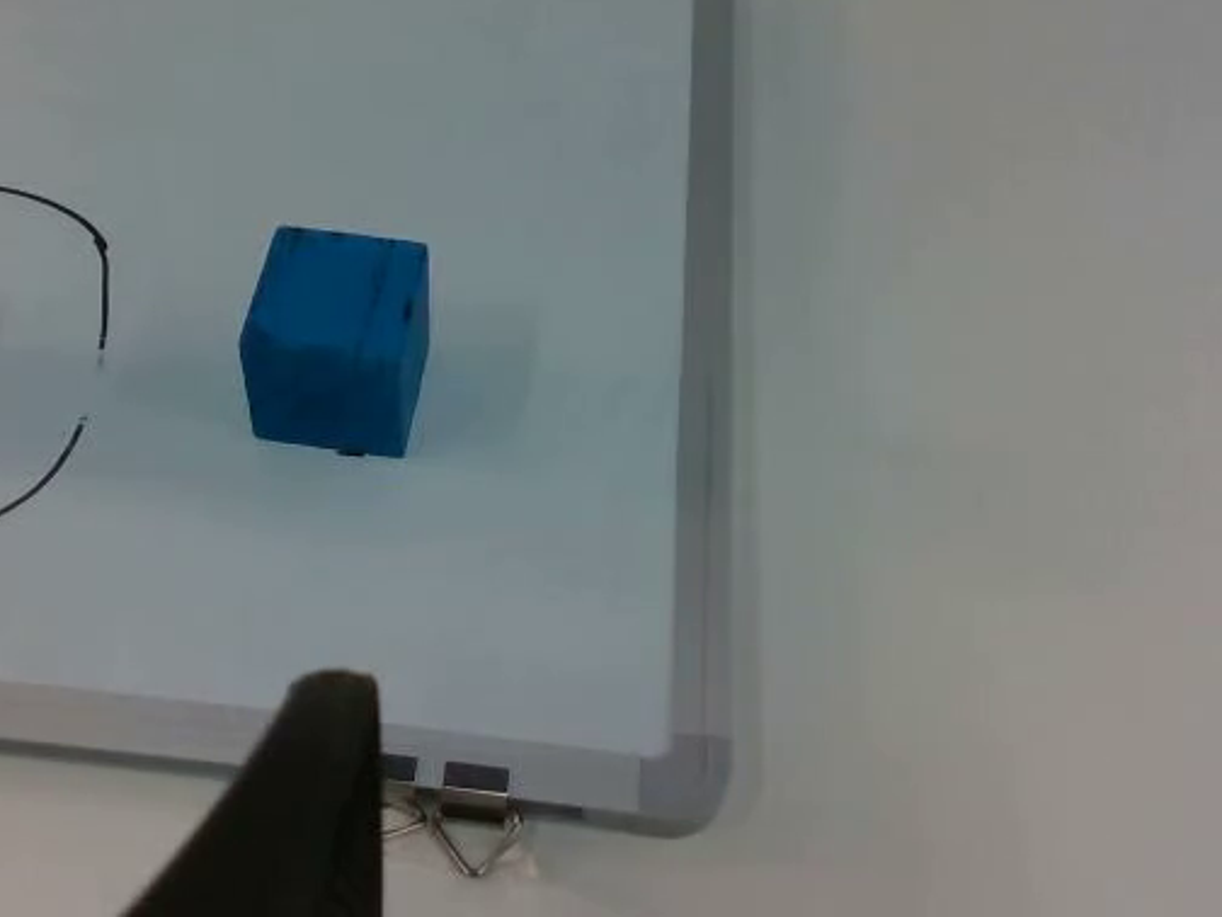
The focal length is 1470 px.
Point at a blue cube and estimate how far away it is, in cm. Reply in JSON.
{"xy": [335, 333], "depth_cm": 43.3}
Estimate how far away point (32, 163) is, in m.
0.557
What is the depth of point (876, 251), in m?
0.532
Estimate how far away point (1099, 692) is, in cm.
42.0
